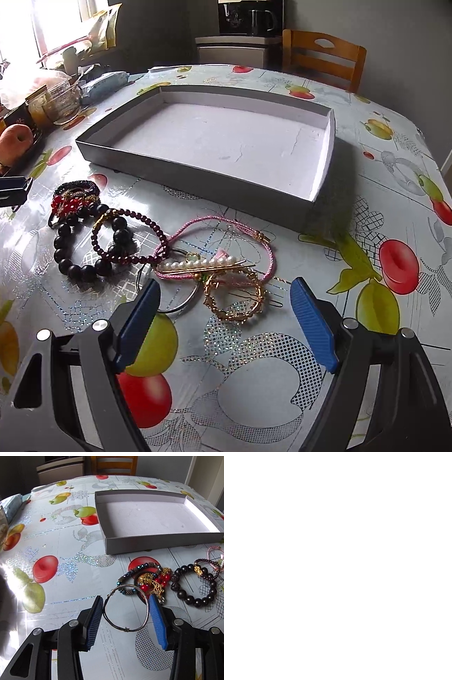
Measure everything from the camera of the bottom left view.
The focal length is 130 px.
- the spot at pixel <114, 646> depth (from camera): 5 inches
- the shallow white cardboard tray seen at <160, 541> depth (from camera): 8 inches
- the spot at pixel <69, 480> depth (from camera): 17 inches
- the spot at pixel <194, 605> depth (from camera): 6 inches
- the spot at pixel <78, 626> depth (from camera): 3 inches
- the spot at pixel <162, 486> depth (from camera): 17 inches
